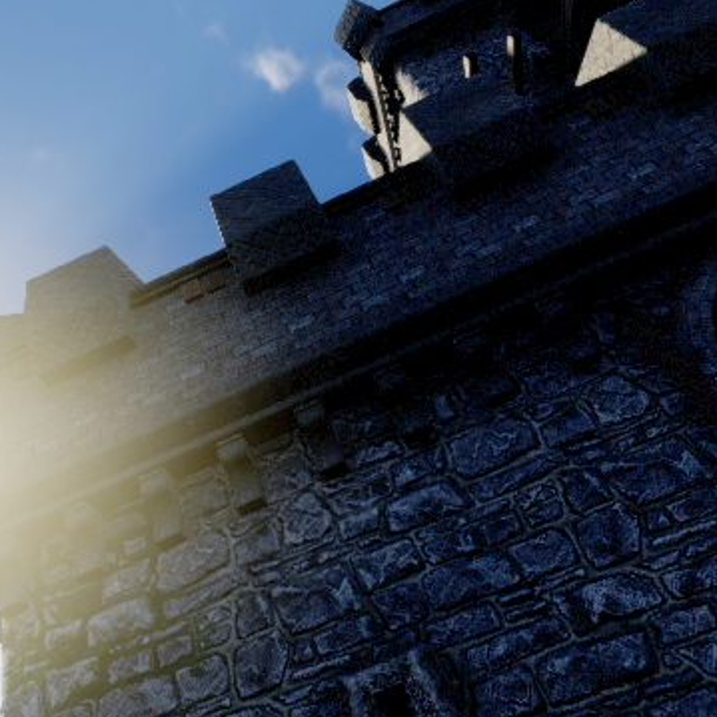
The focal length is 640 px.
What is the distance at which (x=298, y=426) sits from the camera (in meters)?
7.58

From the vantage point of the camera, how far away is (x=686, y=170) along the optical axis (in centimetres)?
808

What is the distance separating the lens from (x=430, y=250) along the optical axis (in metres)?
8.27

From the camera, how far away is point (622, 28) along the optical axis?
9.32m

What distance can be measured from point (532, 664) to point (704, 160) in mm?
6164

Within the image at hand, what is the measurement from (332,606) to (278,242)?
15.4ft

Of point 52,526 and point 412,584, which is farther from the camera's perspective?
point 52,526

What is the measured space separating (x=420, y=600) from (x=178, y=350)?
442 centimetres

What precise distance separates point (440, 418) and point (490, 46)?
17239mm

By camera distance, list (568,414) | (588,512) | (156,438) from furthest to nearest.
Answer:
1. (156,438)
2. (568,414)
3. (588,512)

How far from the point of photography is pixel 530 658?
18.0 ft

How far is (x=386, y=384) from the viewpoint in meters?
7.26

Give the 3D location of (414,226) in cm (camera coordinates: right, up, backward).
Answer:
(69, 169, -863)

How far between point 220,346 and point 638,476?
4970mm

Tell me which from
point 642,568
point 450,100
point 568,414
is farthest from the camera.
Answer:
point 450,100

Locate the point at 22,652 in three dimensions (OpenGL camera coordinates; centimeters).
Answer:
(-372, -325, -655)

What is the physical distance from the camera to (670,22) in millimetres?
9115

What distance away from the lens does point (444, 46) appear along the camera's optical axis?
849 inches

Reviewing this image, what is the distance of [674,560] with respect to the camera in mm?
5747

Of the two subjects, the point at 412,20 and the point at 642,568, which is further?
the point at 412,20

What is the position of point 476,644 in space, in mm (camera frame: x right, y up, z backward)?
(1038, -2573, -5635)

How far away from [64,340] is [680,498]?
24.4 ft

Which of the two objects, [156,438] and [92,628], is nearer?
[92,628]
